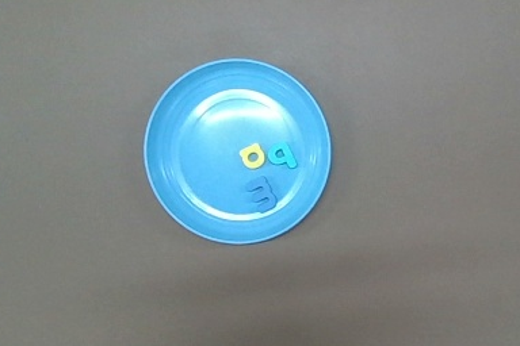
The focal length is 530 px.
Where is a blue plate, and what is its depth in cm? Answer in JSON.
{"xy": [237, 152], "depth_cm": 57.5}
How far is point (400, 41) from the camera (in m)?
0.587
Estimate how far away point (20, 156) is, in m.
0.566
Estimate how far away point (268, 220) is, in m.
0.577
